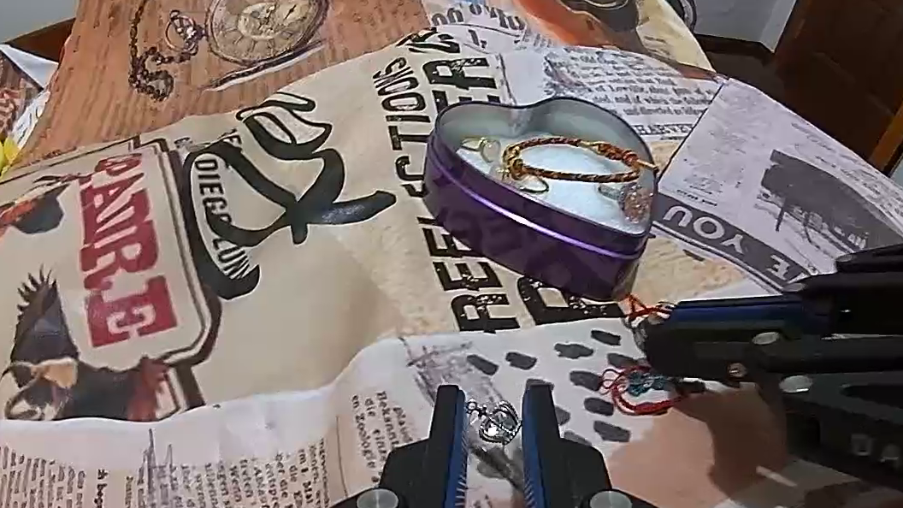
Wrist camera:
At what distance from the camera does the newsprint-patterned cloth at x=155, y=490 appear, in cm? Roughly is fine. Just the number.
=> 12
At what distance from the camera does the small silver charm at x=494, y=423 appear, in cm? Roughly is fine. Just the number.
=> 15
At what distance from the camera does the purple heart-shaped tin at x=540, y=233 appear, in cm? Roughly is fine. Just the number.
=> 19
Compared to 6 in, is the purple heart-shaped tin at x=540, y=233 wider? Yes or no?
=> no
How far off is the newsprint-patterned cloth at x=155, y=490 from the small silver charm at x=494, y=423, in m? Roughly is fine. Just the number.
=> 0.11
